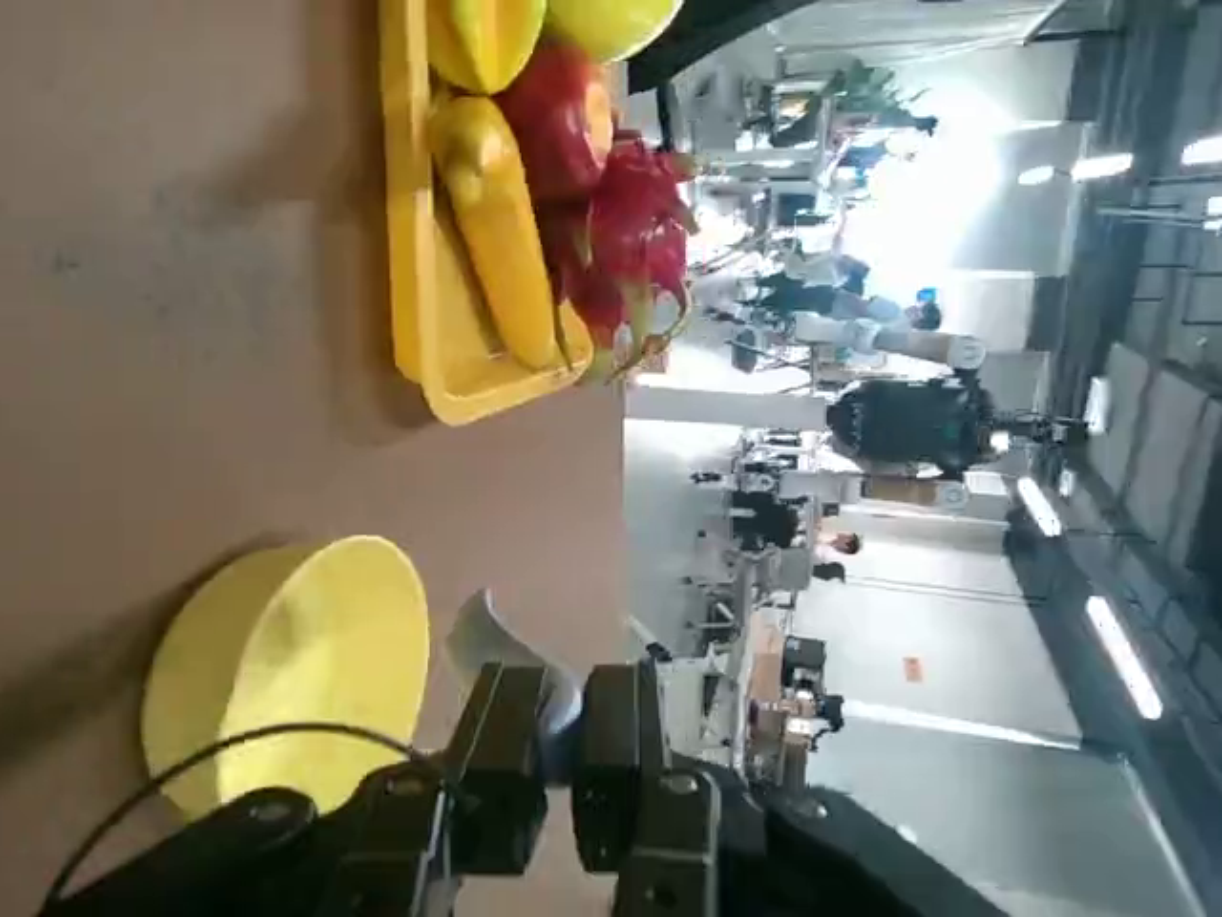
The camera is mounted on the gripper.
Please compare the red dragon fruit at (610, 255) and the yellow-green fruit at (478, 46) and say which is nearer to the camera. The yellow-green fruit
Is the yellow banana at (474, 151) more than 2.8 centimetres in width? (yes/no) Yes
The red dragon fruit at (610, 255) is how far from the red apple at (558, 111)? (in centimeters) 9.1 centimetres
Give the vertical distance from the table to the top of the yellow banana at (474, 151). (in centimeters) 6.6 centimetres
